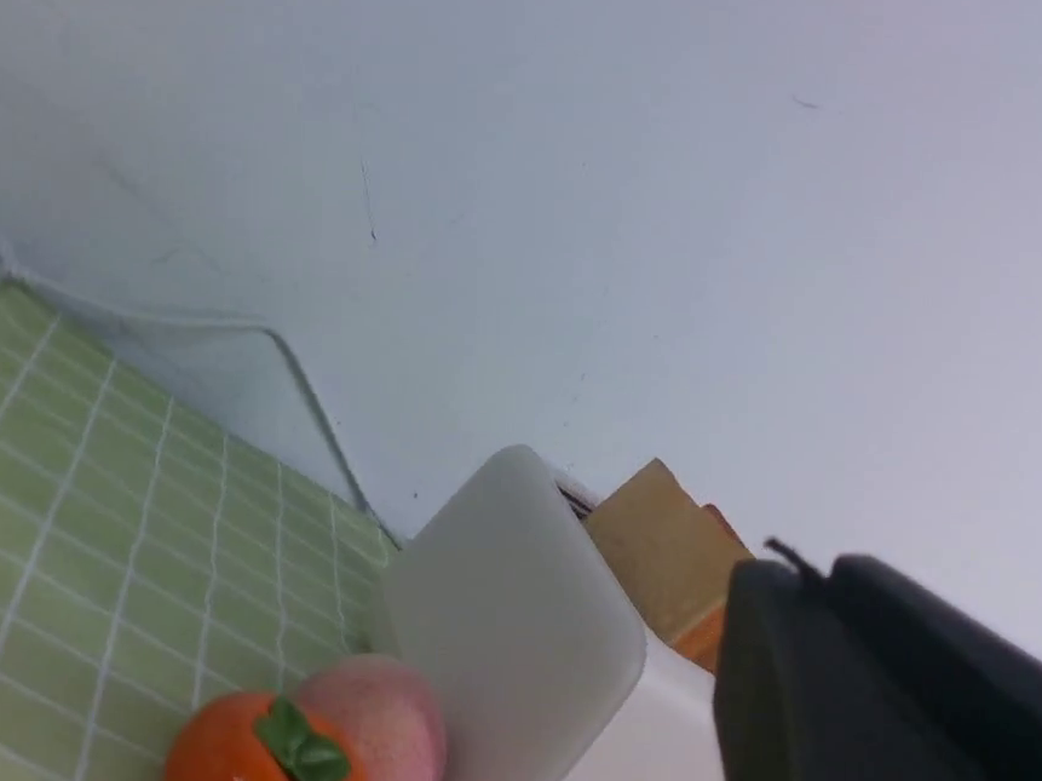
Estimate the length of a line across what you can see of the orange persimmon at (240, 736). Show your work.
Physical span ~ 6.6 cm
Endpoints: (177, 736), (343, 736)
Span in the image = 343 - 177 = 166 px
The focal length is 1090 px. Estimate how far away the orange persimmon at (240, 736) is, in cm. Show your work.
Depth = focal length * physical span / span in the image = 1090 * 6.6 / 166 = 43.3 cm
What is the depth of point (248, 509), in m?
0.72
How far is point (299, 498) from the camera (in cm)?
79.5
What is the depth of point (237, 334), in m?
0.77
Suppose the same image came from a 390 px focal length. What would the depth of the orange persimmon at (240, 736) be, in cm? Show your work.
Depth = focal length * physical span / span in the image = 390 * 6.6 / 166 = 15.5 cm
